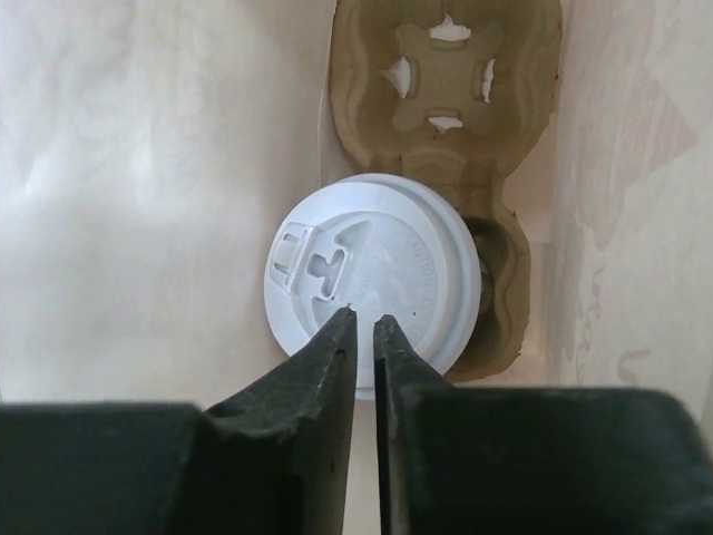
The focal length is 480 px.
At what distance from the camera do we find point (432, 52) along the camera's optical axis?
0.218 m

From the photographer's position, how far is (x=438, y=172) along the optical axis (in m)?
0.215

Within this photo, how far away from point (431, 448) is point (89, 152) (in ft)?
0.709

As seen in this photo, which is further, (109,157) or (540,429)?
(109,157)

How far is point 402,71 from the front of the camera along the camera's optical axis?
0.221 metres

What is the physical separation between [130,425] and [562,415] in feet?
0.100

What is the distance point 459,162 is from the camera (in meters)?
0.215

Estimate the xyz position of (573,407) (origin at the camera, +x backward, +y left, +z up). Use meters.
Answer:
(-0.034, -0.016, -0.010)

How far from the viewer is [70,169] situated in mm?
203

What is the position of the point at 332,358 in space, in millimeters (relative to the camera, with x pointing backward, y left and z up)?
(-104, 5, -20)

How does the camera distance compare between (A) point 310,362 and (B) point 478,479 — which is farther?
(A) point 310,362

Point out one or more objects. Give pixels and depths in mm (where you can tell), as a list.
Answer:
- brown pulp tray [446, 67]: 217 mm
- white lid [396, 250]

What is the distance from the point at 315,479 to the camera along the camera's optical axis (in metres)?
0.071

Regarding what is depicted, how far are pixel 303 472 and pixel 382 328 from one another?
0.066 m

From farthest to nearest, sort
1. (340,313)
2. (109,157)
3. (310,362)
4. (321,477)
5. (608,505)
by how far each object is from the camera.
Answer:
1. (109,157)
2. (340,313)
3. (310,362)
4. (321,477)
5. (608,505)

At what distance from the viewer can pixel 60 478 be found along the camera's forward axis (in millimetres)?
33

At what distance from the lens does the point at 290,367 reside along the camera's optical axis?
100 mm
